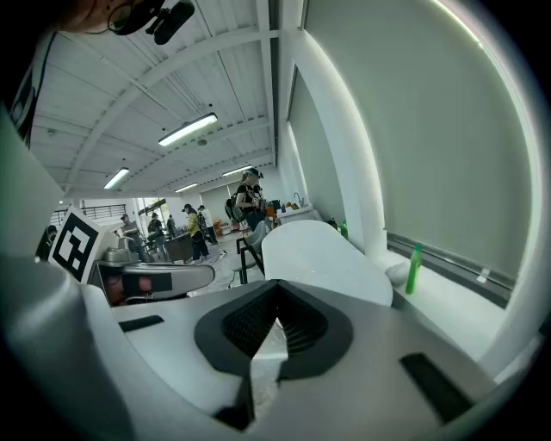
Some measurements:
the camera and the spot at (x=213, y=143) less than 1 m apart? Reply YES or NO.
NO.
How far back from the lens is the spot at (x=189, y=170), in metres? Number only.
3.58
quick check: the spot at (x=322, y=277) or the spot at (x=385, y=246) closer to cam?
spot at (x=385, y=246)
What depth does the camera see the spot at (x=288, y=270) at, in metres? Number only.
1.25
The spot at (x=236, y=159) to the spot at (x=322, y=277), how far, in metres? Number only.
3.98
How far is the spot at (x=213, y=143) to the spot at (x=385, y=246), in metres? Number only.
3.37
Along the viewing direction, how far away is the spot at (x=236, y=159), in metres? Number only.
3.79
